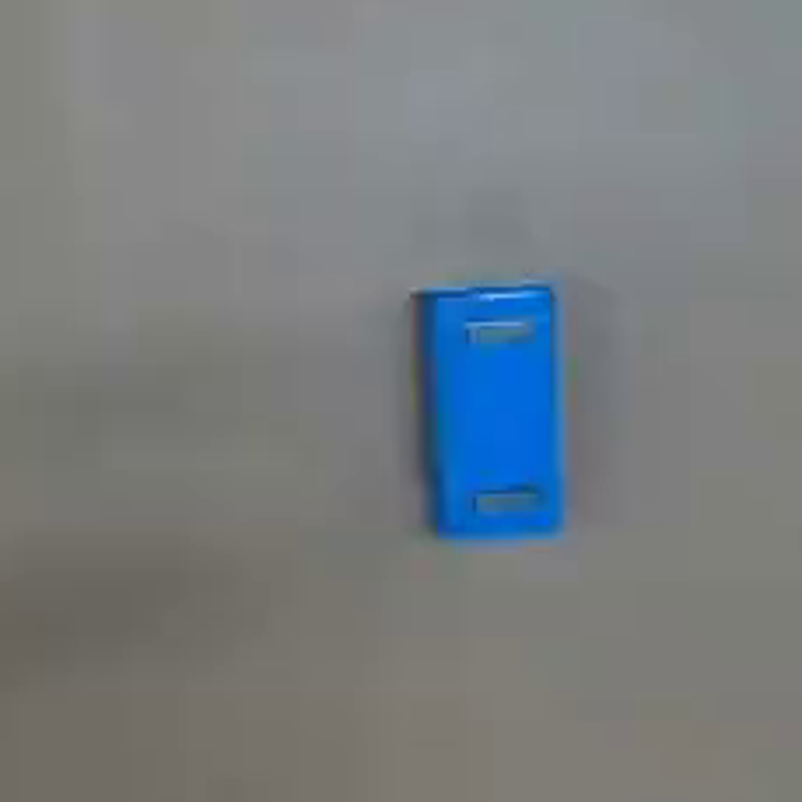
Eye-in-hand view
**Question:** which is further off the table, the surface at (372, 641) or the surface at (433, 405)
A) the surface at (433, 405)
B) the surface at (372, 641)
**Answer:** A)

